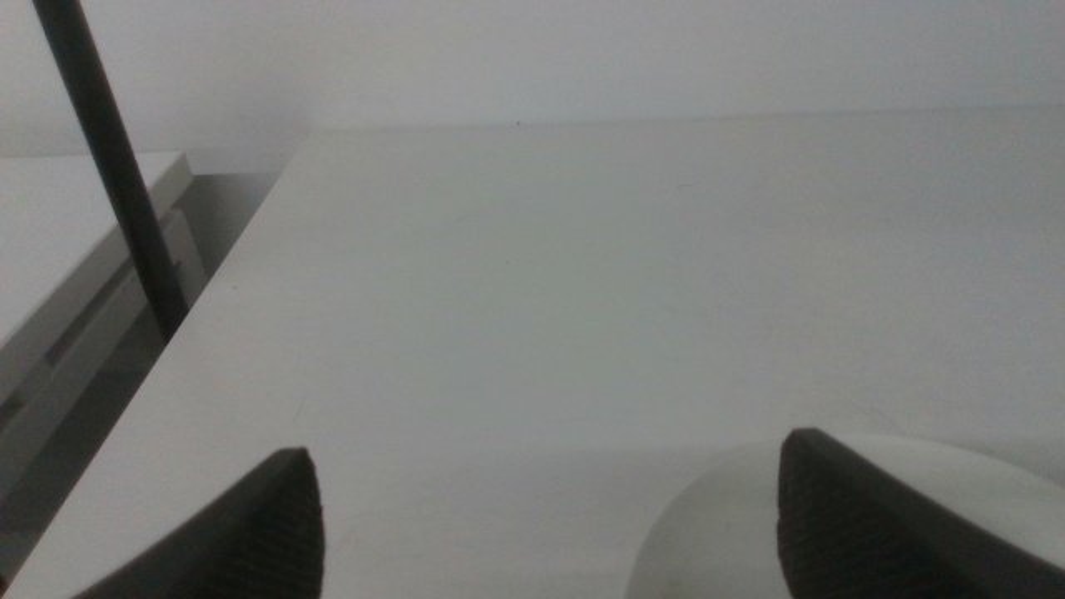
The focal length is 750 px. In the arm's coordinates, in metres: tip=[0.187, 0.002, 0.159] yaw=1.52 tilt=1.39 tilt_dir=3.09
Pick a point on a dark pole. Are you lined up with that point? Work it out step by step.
Dark pole: at (97, 113)
Spot straight below the gripper: below the picture
Error right in the picture: about -0.216 m
Error up in the picture: about 0.285 m
Picture right, in the arm's axes = (cos(yaw), sin(yaw)) = (cos(1.52), sin(1.52)) = (0.051, 0.999)
Picture up, in the arm's axes = (-sin(yaw), cos(yaw)) = (-0.999, 0.051)
Move = error right * picture right + error up * picture up = -0.216 * (0.051, 0.999) + 0.285 * (-0.999, 0.051) = (-0.296, -0.201) m
Target = tip + move = (0.187, 0.002) + (-0.296, -0.201) = (-0.109, -0.199) m
Length of the move = sqrt((-0.296)^2 + (-0.201)^2) = 0.358 m
Lined up (within 0.02 m)? 0.358 >= 0.02, so no
